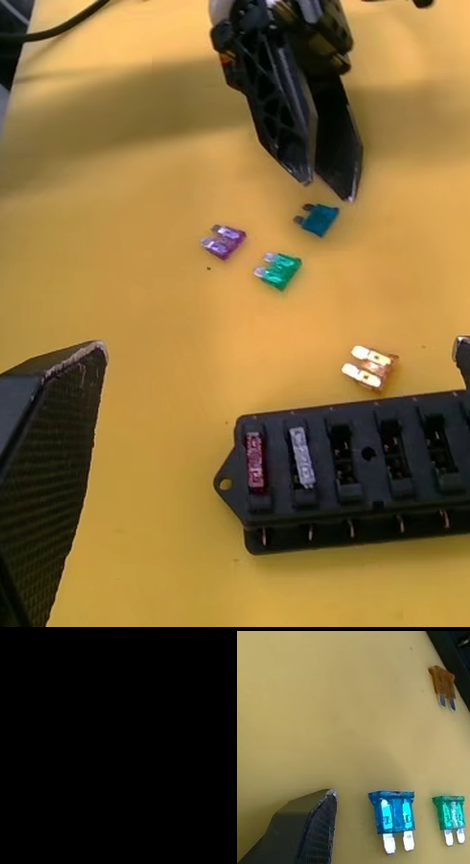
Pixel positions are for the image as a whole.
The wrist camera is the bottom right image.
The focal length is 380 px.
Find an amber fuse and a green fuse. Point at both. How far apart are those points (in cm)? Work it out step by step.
Amber fuse: at (441, 685), depth ≈ 17.4 cm
Green fuse: at (449, 815), depth ≈ 13.8 cm
Gap across the image ≈ 5.6 cm
Depth gap = 17.4 - 13.8 = 3.6 cm
Distance = √(gap across the image² + depth gap²) = √(5.6² + 3.6²) = 6.7 cm
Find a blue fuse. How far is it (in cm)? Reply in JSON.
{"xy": [391, 815], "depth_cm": 11.3}
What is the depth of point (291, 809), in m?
0.077
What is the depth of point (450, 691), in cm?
18.1
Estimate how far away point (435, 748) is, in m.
0.151
